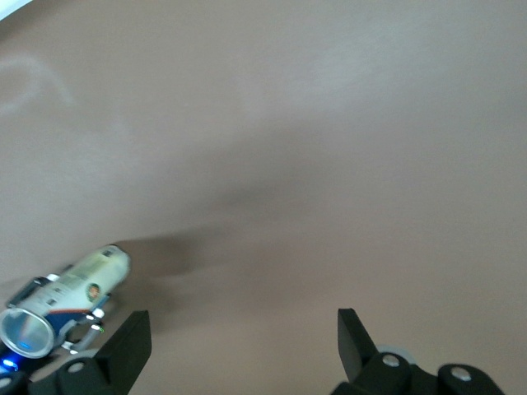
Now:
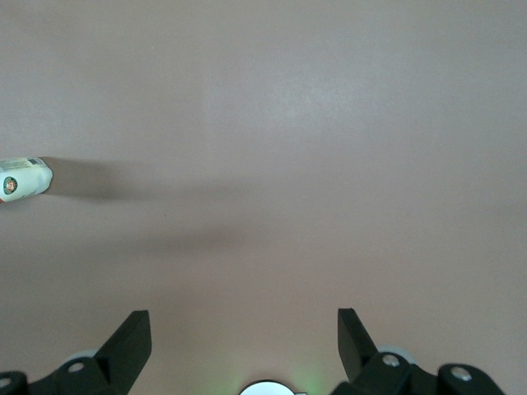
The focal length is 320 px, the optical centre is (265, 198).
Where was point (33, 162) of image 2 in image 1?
[108, 254]
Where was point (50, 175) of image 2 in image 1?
[128, 259]
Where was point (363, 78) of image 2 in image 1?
[443, 64]
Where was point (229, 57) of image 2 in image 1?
[271, 89]
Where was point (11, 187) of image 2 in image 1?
[94, 293]
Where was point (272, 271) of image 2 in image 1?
[375, 309]
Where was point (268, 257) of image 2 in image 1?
[366, 295]
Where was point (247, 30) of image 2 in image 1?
[284, 53]
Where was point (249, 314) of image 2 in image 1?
hidden
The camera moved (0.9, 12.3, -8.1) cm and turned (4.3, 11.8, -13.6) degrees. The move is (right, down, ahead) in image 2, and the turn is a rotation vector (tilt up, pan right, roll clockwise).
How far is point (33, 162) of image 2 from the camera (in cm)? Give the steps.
Same point in image 1: (108, 254)
Lens distortion: small
With the camera's turn undone = (108, 254) rotated by (-4.3, -11.8, 13.6) degrees = (-1, 235)
Parallax in y = 235 − 162 = 73 px
Pixels from centre = 235 − 198 = 37 px
Depth = (focal length × move down − pixels from centre × move ahead) / parallax = (320 × 12.3 − 37 × (-8.1)) / 73 = (3936 − (-299.7)) / 73 = 4235.7 / 73 = 58.0 cm
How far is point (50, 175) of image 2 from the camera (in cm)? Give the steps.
Same point in image 1: (128, 259)
Lens distortion: small
With the camera's turn undone = (128, 259) rotated by (-4.3, -11.8, 13.6) degrees = (23, 246)
Parallax in y = 246 − 175 = 71 px
Pixels from centre = 246 − 198 = 48 px
Depth = (focal length × move down − pixels from centre × move ahead) / parallax = (320 × 12.3 − 48 × (-8.1)) / 71 = (3936 − (-388.8)) / 71 = 4324.8 / 71 = 60.9 cm
